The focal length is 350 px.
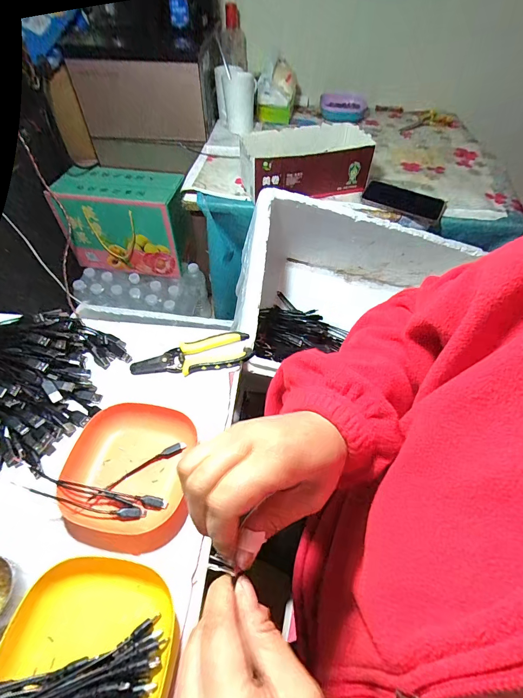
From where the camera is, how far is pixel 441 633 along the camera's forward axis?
0.586 ft

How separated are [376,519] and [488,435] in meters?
0.104

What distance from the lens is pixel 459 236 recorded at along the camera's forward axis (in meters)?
0.697

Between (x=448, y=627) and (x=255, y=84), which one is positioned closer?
(x=448, y=627)

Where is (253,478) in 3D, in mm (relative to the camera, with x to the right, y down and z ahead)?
(-5, 74, 198)

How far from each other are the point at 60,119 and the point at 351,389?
104.9 cm

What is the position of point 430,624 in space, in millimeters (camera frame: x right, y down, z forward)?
(91, 149, 188)

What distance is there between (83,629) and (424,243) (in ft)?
2.509

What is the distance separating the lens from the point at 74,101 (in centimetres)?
83.9

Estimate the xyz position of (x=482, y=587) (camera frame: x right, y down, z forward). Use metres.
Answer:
(0.107, 0.116, 0.169)

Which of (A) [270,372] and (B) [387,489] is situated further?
(A) [270,372]

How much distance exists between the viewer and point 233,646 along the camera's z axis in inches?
6.47

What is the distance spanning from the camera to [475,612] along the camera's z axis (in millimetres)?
166

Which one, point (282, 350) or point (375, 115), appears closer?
point (282, 350)

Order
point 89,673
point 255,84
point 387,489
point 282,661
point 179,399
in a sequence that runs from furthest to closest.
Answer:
point 255,84 → point 179,399 → point 89,673 → point 387,489 → point 282,661

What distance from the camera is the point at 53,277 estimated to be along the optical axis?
883mm

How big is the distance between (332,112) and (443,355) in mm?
949

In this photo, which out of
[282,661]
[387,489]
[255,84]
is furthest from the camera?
[255,84]

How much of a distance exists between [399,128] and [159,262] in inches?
30.45

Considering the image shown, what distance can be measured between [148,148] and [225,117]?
0.212 meters

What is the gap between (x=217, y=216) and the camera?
29.14 inches

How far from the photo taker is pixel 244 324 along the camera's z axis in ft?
1.906

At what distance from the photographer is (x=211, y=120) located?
2.937ft
